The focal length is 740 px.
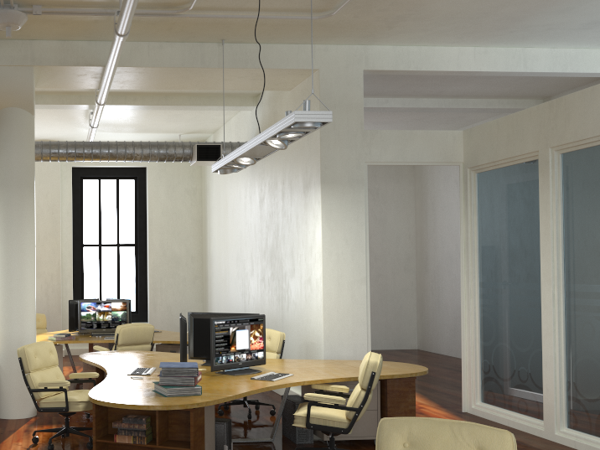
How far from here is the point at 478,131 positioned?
955cm

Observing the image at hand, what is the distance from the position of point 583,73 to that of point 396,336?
26.0ft

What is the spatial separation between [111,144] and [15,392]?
176 inches

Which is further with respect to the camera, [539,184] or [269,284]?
[269,284]

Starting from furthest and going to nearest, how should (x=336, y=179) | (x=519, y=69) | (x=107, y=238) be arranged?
(x=107, y=238) > (x=519, y=69) > (x=336, y=179)

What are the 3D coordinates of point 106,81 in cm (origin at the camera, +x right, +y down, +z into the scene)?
(-226, -173, 869)

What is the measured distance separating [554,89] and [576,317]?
557 centimetres

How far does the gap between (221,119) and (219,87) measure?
359 centimetres

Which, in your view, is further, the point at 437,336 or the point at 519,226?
the point at 437,336

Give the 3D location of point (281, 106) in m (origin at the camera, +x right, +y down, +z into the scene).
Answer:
(-0.28, -1.66, 10.71)

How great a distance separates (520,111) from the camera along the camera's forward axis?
8.82m

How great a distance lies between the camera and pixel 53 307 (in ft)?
47.3

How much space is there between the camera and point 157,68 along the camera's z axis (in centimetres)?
874

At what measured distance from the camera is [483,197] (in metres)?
9.59

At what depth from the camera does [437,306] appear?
16363 millimetres

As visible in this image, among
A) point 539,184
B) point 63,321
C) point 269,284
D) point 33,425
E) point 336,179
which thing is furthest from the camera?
point 63,321

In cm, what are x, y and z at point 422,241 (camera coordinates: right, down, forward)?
(250, 37, 1698)

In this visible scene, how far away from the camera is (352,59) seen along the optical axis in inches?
373

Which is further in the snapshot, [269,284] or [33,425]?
[269,284]

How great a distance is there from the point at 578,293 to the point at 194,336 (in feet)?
12.2

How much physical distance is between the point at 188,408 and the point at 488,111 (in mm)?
9248

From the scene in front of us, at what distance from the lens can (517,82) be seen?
1207 cm

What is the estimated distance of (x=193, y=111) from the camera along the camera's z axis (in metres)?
12.7
